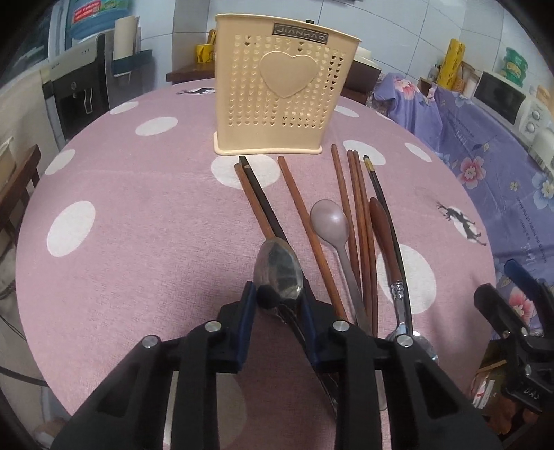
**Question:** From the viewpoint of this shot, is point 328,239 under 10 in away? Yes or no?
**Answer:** yes

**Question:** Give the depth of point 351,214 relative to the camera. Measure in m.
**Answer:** 0.192 m

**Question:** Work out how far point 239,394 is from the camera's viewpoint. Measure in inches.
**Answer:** 3.6 in

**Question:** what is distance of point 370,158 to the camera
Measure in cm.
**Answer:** 27.3 cm

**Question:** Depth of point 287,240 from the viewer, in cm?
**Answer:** 16.1 cm

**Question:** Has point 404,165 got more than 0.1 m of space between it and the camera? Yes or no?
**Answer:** yes

